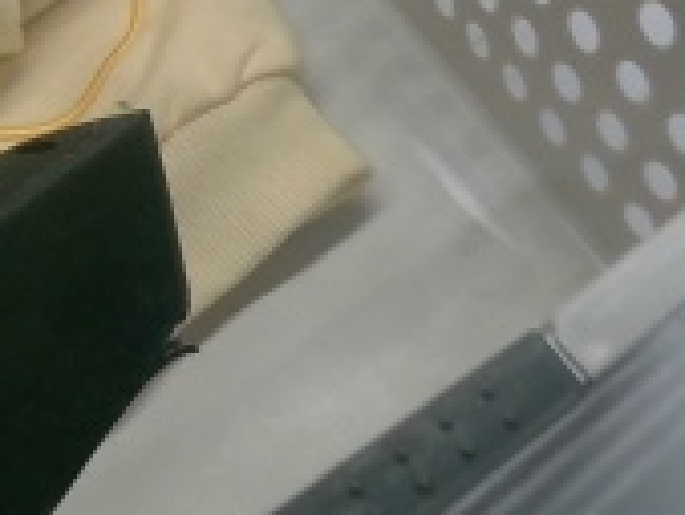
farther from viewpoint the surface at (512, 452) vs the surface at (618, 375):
The surface at (618, 375).
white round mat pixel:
Not in view.
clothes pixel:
(87, 42)
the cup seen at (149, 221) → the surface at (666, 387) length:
Not in this picture.
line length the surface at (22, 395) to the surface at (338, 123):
6.3 inches.
